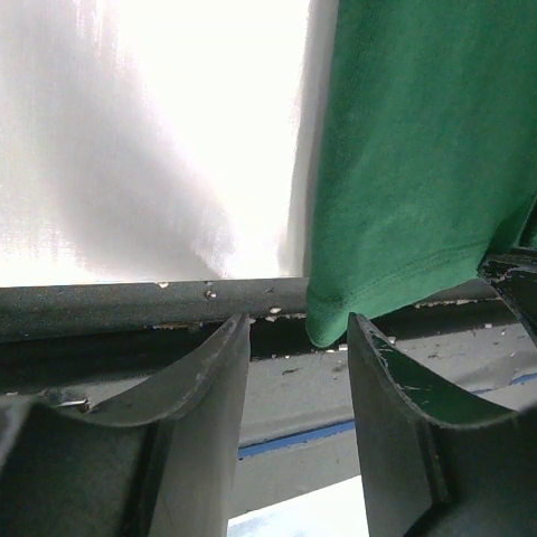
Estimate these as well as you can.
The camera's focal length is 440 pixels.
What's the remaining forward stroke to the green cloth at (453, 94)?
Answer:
2.0 inches
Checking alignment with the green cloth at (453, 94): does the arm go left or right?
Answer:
right
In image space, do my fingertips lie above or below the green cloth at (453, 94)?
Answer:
below
